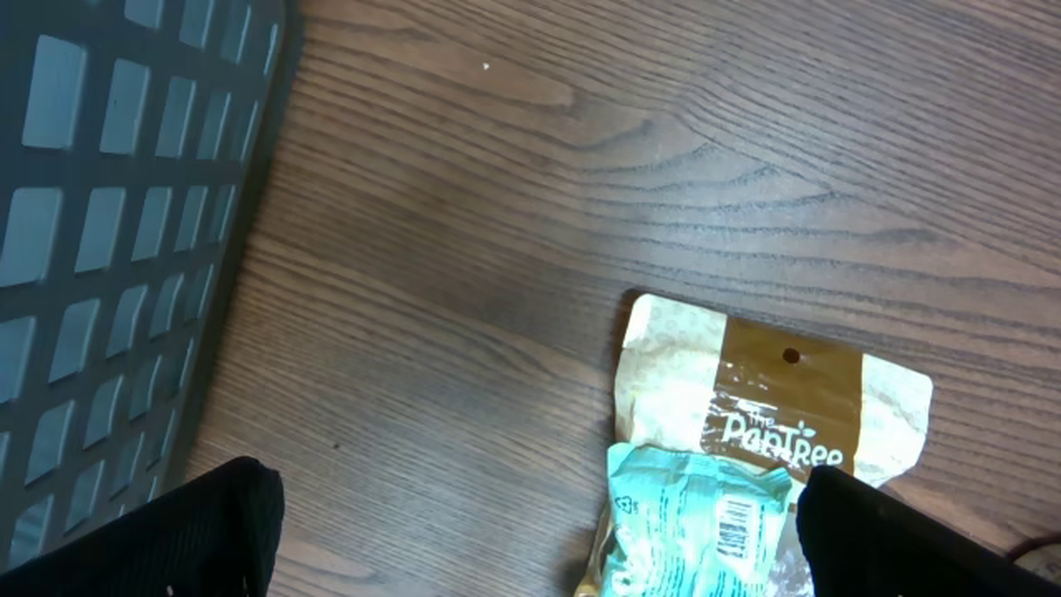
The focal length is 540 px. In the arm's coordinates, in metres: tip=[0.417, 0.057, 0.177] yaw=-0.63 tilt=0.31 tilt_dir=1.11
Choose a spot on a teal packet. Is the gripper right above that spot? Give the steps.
Teal packet: at (698, 511)
Spot straight below the gripper: (549, 312)
Gap right in the image ≈ 0.068 m
Gap up in the image ≈ -0.079 m
Image right, in the arm's axes = (cos(yaw), sin(yaw)) = (cos(-0.63), sin(-0.63)) = (0.808, -0.589)
Image up, in the arm's axes = (-sin(yaw), cos(yaw)) = (0.589, 0.808)
Move = gap right × image right + gap up × image up = 0.068 × (0.808, -0.589) + (-0.079) × (0.589, 0.808) = (0.008, -0.104) m
Target = tip + move = (0.417, 0.057) + (0.008, -0.104) = (0.425, -0.047) m
Length of the move = √(0.008² + (-0.104)²) = 0.104 m
Lined up (within 0.02 m)? 0.104 ≥ 0.02, so no
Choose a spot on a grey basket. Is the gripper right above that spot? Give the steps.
Grey basket: at (145, 80)
Spot straight below the gripper: (549, 312)
Gap right in the image ≈ -0.113 m
Gap up in the image ≈ 0.084 m
Image right, in the arm's axes = (cos(yaw), sin(yaw)) = (cos(-0.63), sin(-0.63)) = (0.808, -0.589)
Image up, in the arm's axes = (-sin(yaw), cos(yaw)) = (0.589, 0.808)
Move = gap right × image right + gap up × image up = -0.113 × (0.808, -0.589) + 0.084 × (0.589, 0.808) = (-0.042, 0.134) m
Target = tip + move = (0.417, 0.057) + (-0.042, 0.134) = (0.375, 0.191) m
Length of the move = √((-0.042)² + 0.134²) = 0.140 m
Lined up (within 0.02 m)? 0.140 ≥ 0.02, so no
